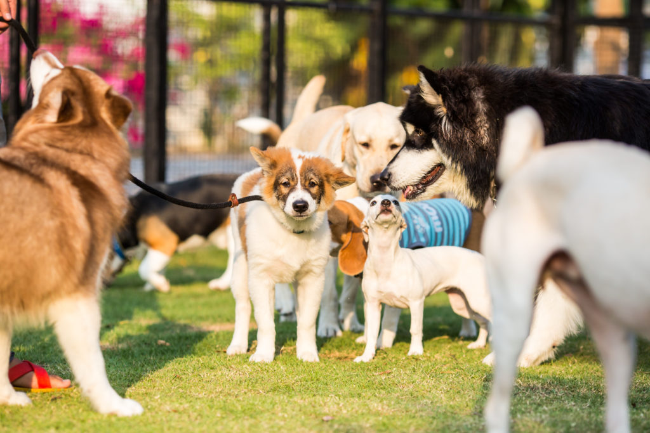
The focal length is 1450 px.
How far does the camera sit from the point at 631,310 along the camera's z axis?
4.37 meters

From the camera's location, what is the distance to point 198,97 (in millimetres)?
19734

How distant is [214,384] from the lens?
26.9 feet

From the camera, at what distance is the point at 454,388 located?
8031mm

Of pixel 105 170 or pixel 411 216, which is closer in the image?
pixel 105 170

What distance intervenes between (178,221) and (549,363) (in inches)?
341

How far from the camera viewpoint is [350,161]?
12.8 meters

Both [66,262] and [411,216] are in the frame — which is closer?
[66,262]

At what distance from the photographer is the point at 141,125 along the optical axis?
19.3 metres

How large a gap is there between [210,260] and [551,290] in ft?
43.9

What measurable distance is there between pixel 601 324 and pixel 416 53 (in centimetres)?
1707

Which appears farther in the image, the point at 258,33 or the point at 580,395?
the point at 258,33

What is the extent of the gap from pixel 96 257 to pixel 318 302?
359 centimetres

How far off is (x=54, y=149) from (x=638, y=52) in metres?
18.3

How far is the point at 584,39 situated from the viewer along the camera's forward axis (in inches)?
917

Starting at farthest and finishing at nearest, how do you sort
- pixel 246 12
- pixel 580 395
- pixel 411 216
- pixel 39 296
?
pixel 246 12 > pixel 411 216 > pixel 580 395 > pixel 39 296

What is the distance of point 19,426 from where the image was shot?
20.9 feet

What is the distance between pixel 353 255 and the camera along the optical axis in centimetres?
1086

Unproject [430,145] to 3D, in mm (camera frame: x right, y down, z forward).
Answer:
(679, -457, 9289)

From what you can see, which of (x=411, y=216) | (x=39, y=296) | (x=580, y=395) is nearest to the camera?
(x=39, y=296)

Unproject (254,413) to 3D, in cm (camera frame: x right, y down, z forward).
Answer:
(-34, 95, 695)

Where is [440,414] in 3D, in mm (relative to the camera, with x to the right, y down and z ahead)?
(554, 950, 6914)

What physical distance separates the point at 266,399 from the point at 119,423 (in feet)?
4.16
